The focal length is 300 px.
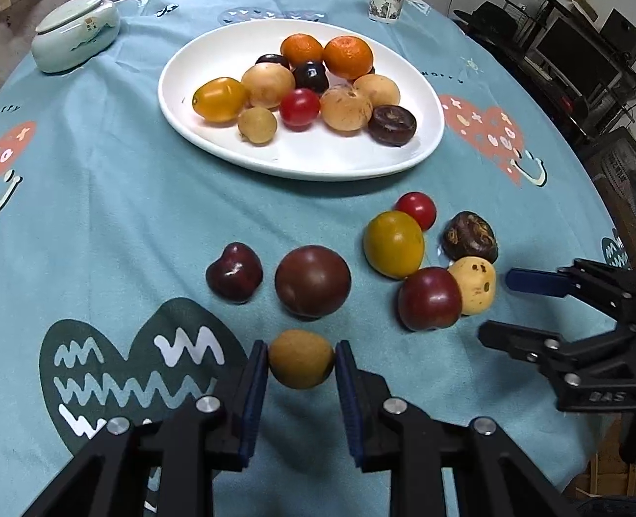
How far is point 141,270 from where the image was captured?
158mm

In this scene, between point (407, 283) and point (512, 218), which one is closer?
point (407, 283)

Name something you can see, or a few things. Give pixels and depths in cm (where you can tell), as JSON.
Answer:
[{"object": "pale spotted fruit", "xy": [476, 285], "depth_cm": 17.0}, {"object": "dark cherry", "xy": [235, 272], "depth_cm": 15.3}, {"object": "red tomato", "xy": [416, 210], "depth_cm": 19.4}, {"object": "blue patterned tablecloth", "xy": [104, 205], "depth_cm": 16.9}, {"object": "water chestnut", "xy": [469, 236]}, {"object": "pale lidded ceramic jar", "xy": [75, 34]}]

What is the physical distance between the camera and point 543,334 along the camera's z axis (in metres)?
0.125

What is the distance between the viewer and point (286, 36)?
274 millimetres

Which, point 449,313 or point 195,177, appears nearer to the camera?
point 449,313

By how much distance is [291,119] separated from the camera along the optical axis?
8.31 inches

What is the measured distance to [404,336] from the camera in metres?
0.178

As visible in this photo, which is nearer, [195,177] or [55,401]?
[55,401]

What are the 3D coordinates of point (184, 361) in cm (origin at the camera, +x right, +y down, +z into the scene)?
(-7.2, 5.5, 14.4)

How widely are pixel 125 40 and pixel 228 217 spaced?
349 millimetres

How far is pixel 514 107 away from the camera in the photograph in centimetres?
35.2

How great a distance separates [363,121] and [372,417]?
21.0cm

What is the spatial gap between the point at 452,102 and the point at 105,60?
43.0 cm

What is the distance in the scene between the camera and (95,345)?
134 mm

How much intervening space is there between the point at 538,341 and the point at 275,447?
0.153 meters

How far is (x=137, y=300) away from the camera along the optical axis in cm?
15.1

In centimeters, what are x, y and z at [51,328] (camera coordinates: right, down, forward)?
(-16.6, 4.2, 12.9)
